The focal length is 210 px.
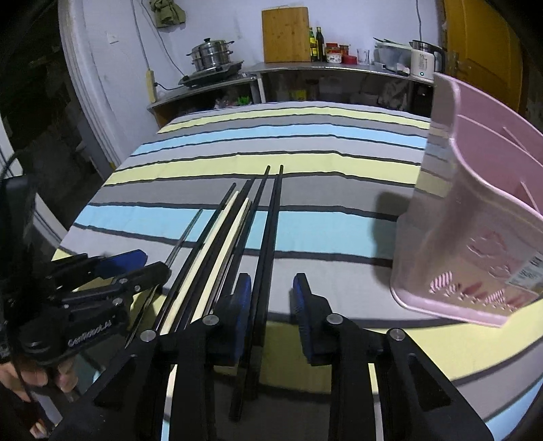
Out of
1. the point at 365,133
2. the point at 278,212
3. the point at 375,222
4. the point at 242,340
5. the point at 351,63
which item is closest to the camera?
the point at 242,340

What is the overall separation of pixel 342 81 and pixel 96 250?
149.9 cm

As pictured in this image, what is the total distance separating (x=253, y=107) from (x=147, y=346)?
0.498 metres

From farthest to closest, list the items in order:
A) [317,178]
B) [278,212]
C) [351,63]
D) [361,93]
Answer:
[361,93] > [351,63] > [317,178] > [278,212]

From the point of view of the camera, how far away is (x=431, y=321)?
108mm

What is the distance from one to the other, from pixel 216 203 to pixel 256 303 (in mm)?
123

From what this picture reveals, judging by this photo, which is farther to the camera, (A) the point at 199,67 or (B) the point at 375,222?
(A) the point at 199,67

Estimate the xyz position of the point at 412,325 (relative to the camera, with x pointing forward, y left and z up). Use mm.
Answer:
(111, -101, -69)

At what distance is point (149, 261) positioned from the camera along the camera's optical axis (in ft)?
0.608

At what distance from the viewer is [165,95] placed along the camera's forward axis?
3.572 feet

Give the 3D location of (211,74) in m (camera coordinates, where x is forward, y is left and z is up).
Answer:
(0.891, 0.322, 0.841)

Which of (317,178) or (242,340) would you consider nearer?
(242,340)

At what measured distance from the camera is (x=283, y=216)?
19.4 centimetres

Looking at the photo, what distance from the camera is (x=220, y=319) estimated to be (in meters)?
0.081

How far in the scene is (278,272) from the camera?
0.518 feet

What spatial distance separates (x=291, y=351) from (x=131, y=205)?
0.277 metres

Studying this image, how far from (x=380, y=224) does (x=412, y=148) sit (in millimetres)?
183

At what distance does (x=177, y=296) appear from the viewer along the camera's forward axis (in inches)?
6.11

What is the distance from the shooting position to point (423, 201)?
10.9 centimetres

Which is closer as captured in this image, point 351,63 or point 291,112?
point 291,112

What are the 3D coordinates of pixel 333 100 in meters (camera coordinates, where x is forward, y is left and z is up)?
(1.156, -0.422, 0.846)

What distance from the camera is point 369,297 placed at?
0.132 meters

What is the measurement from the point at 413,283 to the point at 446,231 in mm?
52
